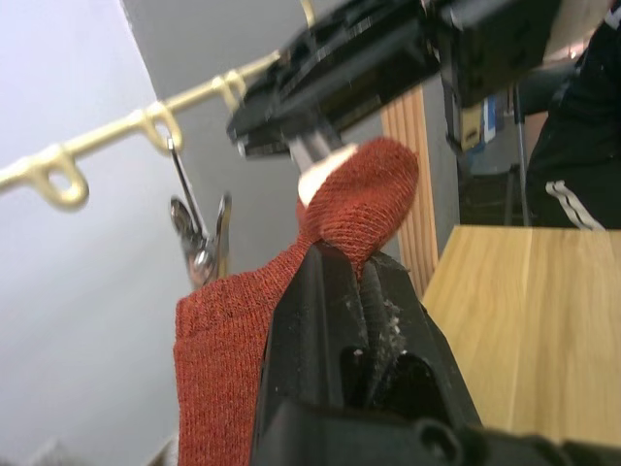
Of pixel x=362, y=215 and pixel x=356, y=390, nearest the camera position is pixel x=356, y=390.
Of pixel x=331, y=173 and pixel x=575, y=252, nearest the camera position is pixel x=331, y=173.
Of pixel x=521, y=422 and pixel x=466, y=443, nearest the camera position is pixel x=466, y=443.
The distance of pixel x=466, y=443 from pixel x=356, y=390 is about two centimetres.
Measured in 3D, the distance from pixel x=575, y=252 to pixel x=303, y=405 is forty-five centimetres.
In camera coordinates, pixel x=303, y=405 has a depth of five centimetres.
In the real scene, pixel x=362, y=215 and pixel x=521, y=422 are separated by twenty-nine centimetres, point to point.
